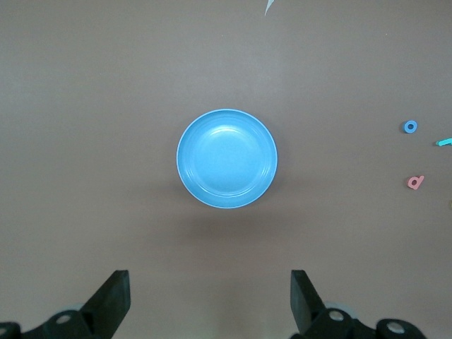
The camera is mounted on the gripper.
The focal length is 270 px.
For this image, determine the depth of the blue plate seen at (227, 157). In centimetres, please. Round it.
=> ~55 centimetres
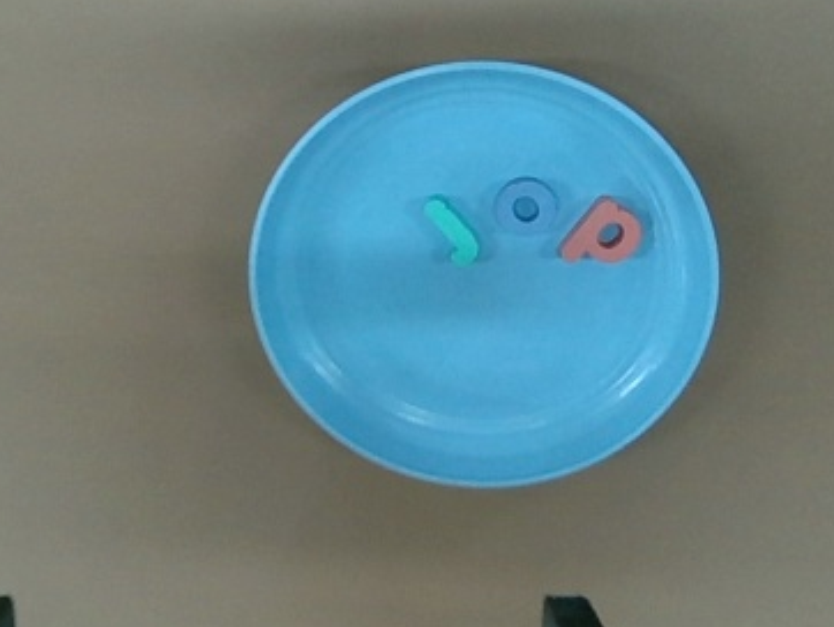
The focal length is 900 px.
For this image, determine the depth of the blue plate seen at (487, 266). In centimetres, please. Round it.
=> ~39 centimetres
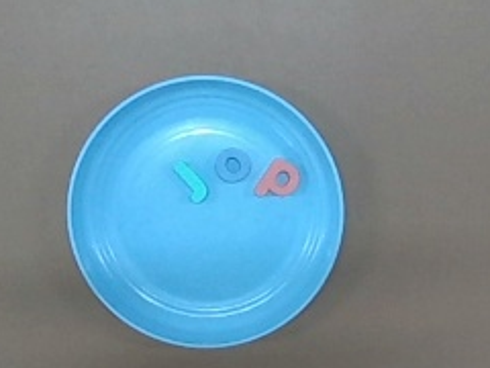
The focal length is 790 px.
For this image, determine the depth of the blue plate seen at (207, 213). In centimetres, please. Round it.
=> ~58 centimetres
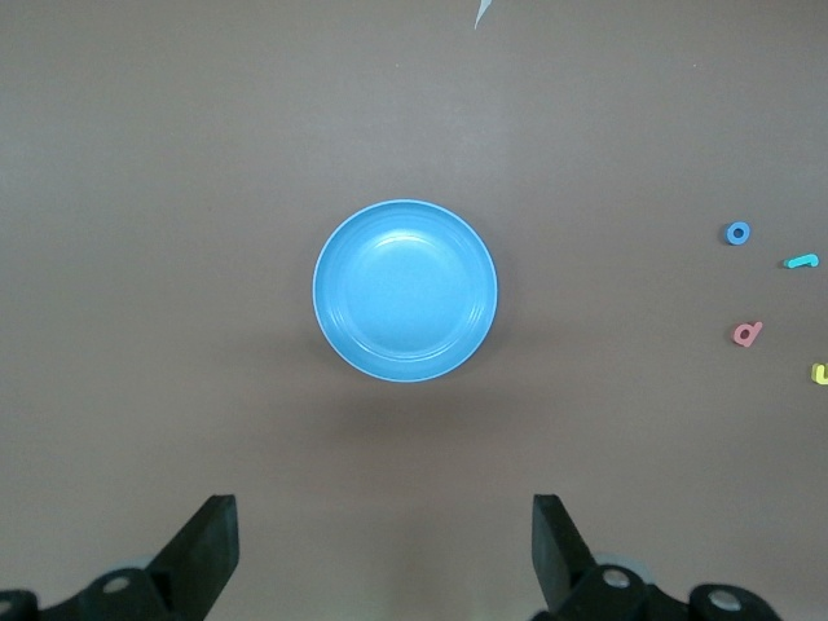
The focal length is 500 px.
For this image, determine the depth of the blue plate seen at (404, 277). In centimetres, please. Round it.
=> ~55 centimetres
